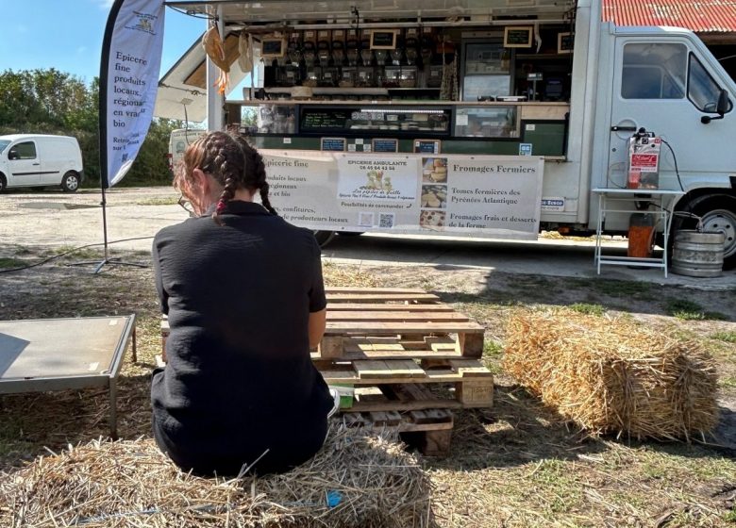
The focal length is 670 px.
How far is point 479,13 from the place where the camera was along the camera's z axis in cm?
903

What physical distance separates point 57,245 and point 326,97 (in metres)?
4.51

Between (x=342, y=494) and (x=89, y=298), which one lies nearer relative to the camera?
(x=342, y=494)

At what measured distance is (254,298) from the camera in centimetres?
189

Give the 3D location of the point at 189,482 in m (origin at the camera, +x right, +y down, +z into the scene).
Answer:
(-0.51, 0.62, 1.91)

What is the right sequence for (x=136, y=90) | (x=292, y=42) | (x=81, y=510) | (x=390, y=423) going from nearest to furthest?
(x=81, y=510) < (x=390, y=423) < (x=136, y=90) < (x=292, y=42)

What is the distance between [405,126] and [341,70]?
2542mm

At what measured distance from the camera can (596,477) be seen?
3139 millimetres

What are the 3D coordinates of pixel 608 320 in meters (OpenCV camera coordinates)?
(1.47, 0.34, 4.13)

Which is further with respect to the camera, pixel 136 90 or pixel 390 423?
pixel 136 90

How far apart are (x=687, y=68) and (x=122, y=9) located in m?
6.60

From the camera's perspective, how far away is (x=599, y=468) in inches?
127

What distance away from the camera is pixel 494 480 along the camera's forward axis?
3.08 meters

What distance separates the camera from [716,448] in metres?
3.47

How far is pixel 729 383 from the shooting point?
14.5ft

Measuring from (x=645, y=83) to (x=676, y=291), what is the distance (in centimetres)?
270

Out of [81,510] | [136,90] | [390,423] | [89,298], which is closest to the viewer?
[81,510]

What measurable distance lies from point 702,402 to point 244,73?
327 inches

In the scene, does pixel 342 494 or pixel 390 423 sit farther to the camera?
pixel 390 423

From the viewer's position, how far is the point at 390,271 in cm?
819

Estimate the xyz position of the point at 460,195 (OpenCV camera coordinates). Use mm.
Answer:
(1174, -873, 8586)

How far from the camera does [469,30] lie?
33.4ft

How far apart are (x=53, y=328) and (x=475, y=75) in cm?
800
